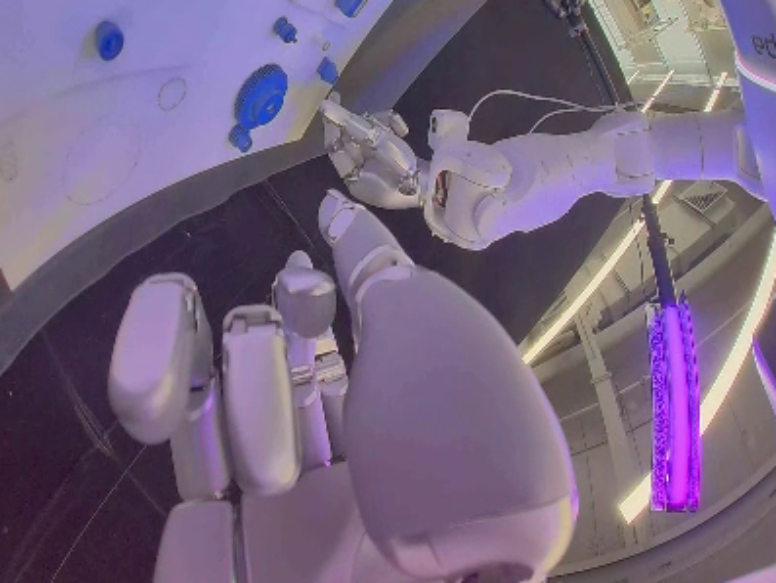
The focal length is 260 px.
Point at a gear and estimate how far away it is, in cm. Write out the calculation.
Location: (262, 94)
Edges: (248, 129), (274, 65)
Apparent size = sqrt((274 - 248)**2 + (129 - 65)**2) = 69 px
Real size ~ 5.8 cm
Distance = focal length * real size / apparent size = 260 * 5.8 / 69 = 21.9 cm
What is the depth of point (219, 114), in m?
0.199
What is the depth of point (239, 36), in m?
0.146
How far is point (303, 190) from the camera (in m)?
0.917
